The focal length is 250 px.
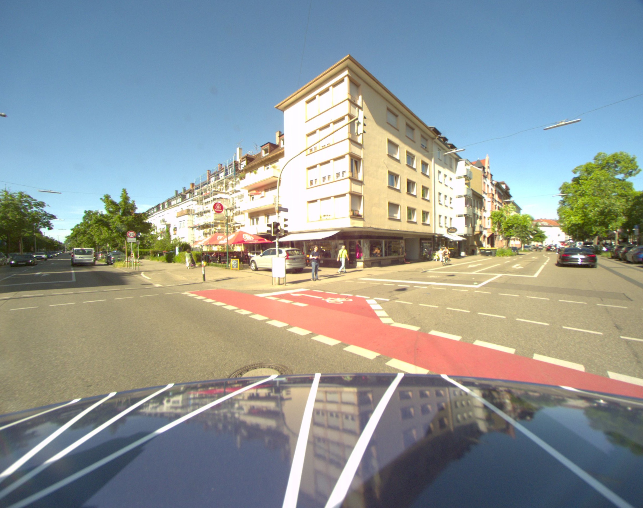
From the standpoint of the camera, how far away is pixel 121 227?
2314 cm

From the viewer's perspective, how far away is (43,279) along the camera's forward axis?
14552 millimetres

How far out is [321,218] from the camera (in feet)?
63.2

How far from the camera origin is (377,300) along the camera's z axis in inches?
316

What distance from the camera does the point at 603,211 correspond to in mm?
32593

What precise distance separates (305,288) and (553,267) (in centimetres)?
1883

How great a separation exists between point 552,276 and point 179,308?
56.5 feet

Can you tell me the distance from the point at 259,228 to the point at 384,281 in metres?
17.6

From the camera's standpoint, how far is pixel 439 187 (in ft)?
99.2

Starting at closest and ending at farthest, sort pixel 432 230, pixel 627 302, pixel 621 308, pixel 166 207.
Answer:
pixel 621 308
pixel 627 302
pixel 432 230
pixel 166 207

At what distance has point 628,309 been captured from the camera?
667cm

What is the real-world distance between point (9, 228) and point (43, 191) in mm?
18674

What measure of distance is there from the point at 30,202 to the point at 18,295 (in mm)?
45105

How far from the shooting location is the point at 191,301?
8.14 meters

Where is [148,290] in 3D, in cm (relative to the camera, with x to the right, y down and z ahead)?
(-779, 163, 1097)

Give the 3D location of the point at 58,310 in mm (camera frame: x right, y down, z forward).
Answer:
(-7474, 1612, 6894)

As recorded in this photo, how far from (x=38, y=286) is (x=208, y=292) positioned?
915 centimetres

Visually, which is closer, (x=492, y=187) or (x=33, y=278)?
(x=33, y=278)

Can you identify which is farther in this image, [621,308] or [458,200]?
[458,200]

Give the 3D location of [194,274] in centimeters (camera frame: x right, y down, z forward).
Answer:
(-857, 138, 1648)

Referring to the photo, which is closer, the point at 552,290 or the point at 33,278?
the point at 552,290

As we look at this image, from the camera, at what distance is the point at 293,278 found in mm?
14094

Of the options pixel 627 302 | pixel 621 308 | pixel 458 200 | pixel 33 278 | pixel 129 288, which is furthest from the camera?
pixel 458 200
